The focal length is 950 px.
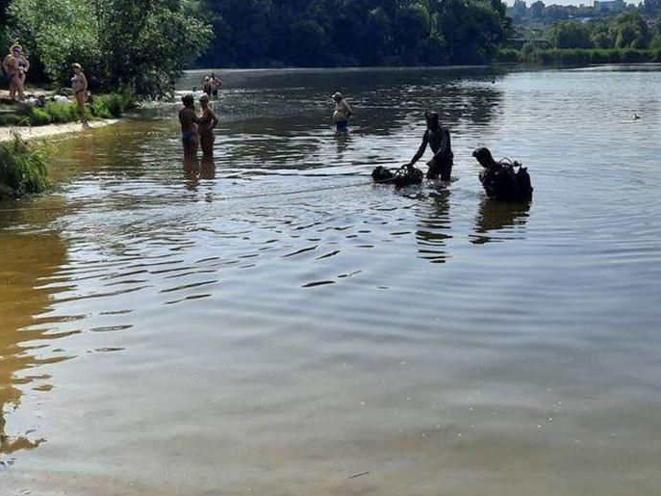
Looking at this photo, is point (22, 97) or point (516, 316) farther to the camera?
point (22, 97)

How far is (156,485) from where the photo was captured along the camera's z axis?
587 cm

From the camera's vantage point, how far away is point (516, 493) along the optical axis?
583 centimetres

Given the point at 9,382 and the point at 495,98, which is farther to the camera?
the point at 495,98

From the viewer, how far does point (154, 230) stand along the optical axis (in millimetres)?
14183

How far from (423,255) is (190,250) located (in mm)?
3095

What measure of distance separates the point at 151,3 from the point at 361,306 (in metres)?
35.9

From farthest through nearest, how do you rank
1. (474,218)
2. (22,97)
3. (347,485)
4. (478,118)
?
(478,118) > (22,97) > (474,218) > (347,485)

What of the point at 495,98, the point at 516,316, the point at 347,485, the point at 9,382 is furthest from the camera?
the point at 495,98

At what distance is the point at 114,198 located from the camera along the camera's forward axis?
57.0ft

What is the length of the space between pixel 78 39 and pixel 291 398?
118ft

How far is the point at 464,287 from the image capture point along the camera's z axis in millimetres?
10865

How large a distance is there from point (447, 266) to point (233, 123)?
26.1 meters

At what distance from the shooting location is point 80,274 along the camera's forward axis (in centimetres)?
1132

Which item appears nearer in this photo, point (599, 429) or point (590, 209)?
point (599, 429)

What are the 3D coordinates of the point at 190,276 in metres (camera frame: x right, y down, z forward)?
(-1.64, 0.34, 11.20)

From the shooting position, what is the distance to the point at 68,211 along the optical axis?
15870mm

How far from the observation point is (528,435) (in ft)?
22.0

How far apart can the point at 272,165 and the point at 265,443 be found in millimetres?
17026

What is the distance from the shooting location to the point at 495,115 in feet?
136

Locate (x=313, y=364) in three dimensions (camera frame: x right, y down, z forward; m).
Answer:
(-0.15, 0.99, 8.13)

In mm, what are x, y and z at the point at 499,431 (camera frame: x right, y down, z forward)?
(1181, 1283, 6754)

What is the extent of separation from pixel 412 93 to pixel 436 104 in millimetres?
12647
